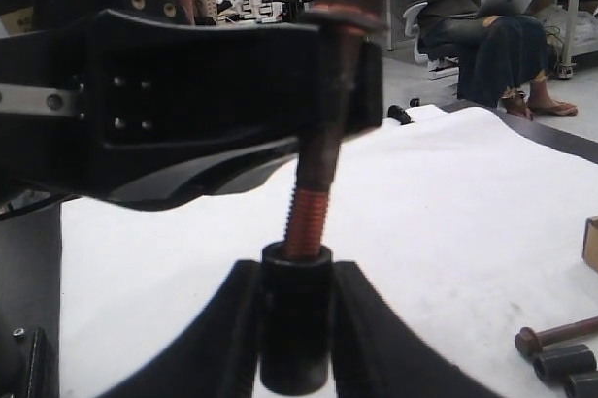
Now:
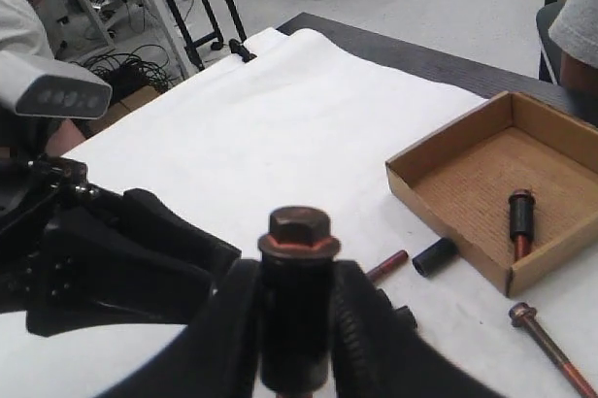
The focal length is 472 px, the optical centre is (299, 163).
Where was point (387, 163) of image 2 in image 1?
[590, 221]
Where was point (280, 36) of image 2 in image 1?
[441, 112]
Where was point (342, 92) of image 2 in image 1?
[513, 165]
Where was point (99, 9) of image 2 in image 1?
hidden
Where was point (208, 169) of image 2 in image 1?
[360, 198]
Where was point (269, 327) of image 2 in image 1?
on the gripper
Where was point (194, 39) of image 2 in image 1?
hidden
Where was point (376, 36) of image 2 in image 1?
[550, 128]
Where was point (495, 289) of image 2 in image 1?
out of view
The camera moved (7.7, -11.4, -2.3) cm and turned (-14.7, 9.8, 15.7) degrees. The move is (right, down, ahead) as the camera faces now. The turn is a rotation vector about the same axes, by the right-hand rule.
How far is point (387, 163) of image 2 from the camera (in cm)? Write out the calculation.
In image 1: (590, 221)
Lens distortion: small
Without the rotation = (590, 221) rotated by (14.7, -9.8, -15.7) degrees = (482, 35)
Disparity in y = 35 - 163 = -128 px
Pixels from centre = 35 - 163 = -128 px
Depth = (focal length × move down - pixels from centre × move ahead) / disparity = (472 × (-11.4) - (-128) × (-2.3)) / (-128) = (-5380.8 - 294.4) / (-128) = -5675.2 / (-128) = 44.3 cm
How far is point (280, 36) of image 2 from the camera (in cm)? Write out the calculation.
In image 1: (441, 112)
Lens distortion: small
Without the rotation = (441, 112) rotated by (14.7, -9.8, -15.7) degrees = (327, -40)
Disparity in y = -40 - 36 = -76 px
Pixels from centre = -40 - 163 = -203 px
Depth = (focal length × move down - pixels from centre × move ahead) / disparity = (472 × (-11.4) - (-203) × (-2.3)) / (-76) = (-5380.8 - 466.9) / (-76) = -5847.7 / (-76) = 76.9 cm
